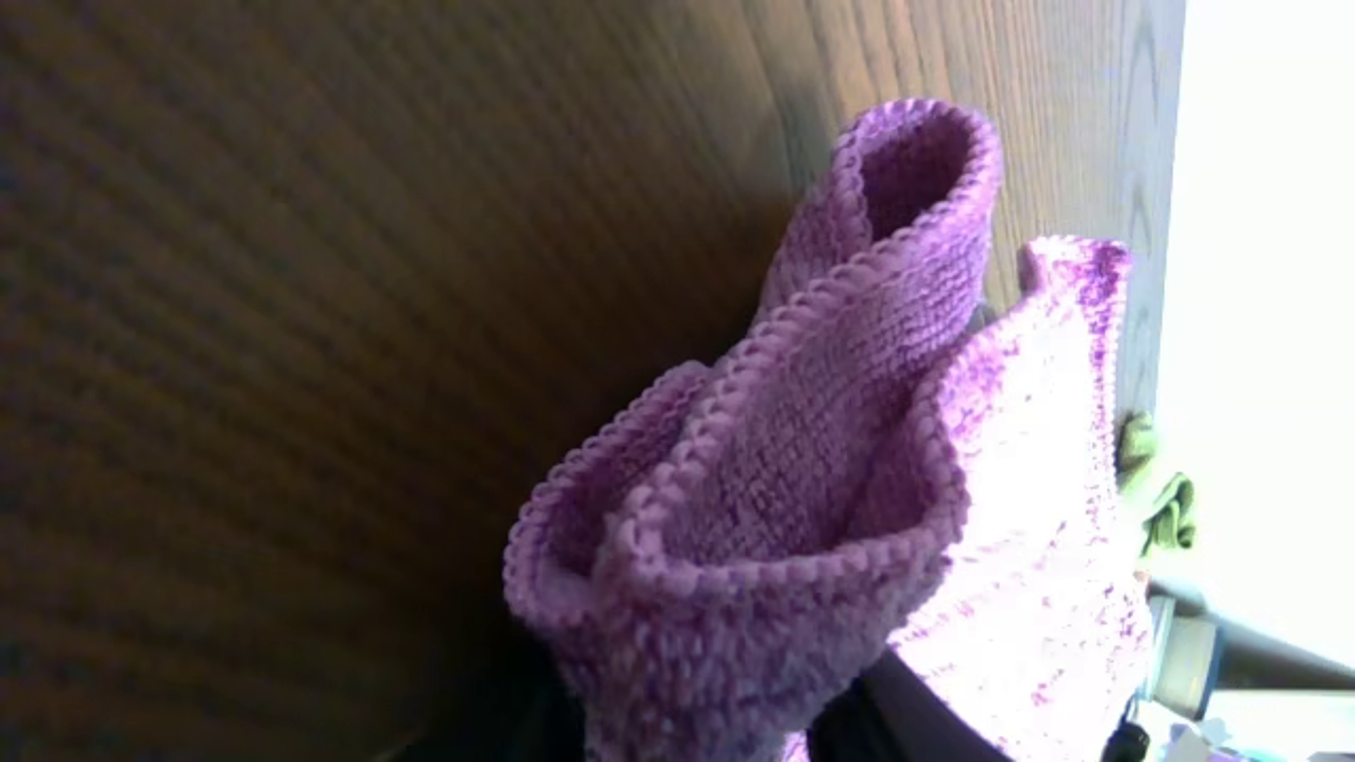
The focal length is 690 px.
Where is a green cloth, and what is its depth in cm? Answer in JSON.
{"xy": [1154, 485], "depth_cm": 52.7}
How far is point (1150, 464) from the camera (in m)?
0.514
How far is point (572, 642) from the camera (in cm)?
6.4
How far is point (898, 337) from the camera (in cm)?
8.6
